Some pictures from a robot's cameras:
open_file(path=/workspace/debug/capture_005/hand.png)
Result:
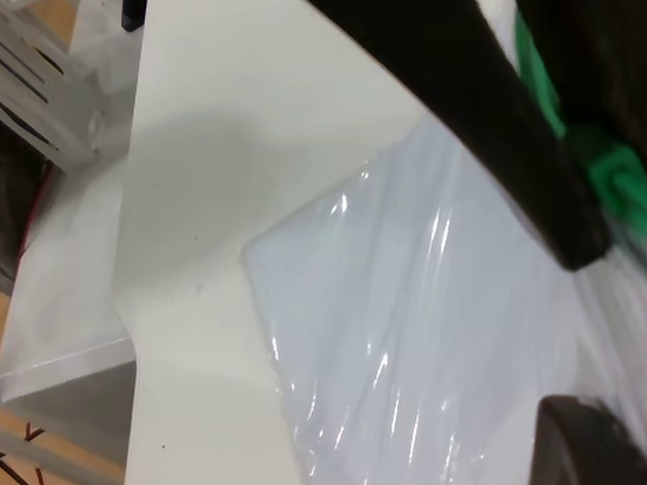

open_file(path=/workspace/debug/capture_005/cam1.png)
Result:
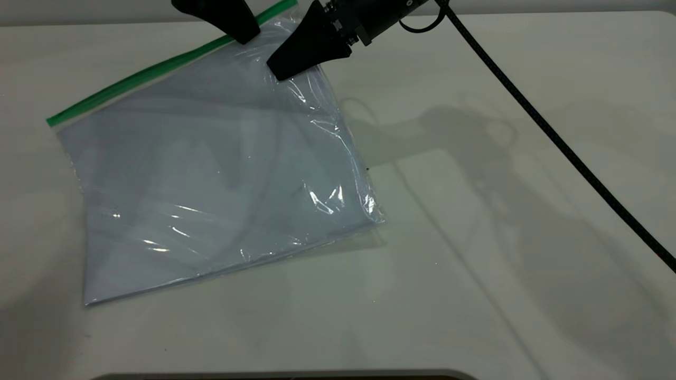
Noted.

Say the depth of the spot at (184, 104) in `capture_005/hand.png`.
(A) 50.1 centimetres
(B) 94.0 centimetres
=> A
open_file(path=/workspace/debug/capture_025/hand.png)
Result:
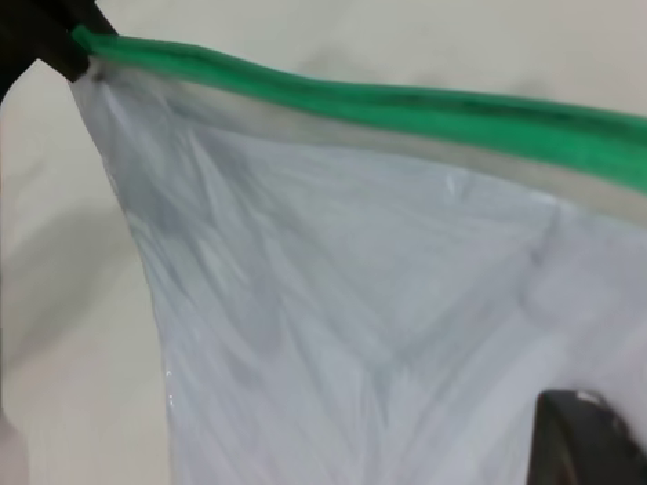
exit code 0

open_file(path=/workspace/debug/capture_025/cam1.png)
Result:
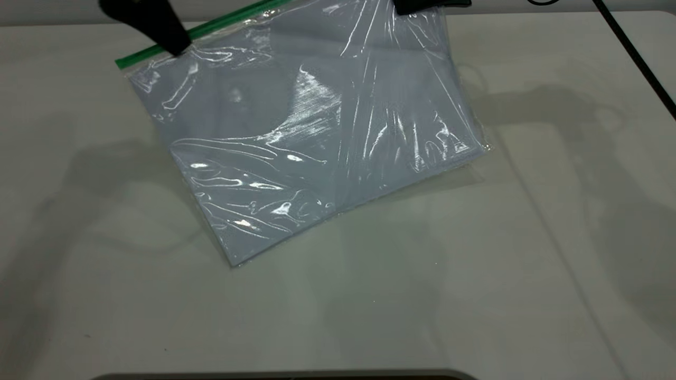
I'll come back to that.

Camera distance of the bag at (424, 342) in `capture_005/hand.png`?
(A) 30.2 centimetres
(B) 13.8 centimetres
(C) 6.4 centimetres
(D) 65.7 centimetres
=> A
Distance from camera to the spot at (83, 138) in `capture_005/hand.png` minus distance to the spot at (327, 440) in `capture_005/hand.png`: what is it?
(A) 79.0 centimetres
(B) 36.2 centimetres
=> A
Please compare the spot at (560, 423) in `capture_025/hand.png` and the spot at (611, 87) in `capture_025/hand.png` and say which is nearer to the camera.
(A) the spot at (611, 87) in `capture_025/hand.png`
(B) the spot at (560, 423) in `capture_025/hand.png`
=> B
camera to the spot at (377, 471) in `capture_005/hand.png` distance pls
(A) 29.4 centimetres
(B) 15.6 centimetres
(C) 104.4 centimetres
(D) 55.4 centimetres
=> A
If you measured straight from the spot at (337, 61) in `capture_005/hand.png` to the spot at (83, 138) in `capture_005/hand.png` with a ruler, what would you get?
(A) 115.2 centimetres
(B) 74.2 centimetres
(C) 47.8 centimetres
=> B
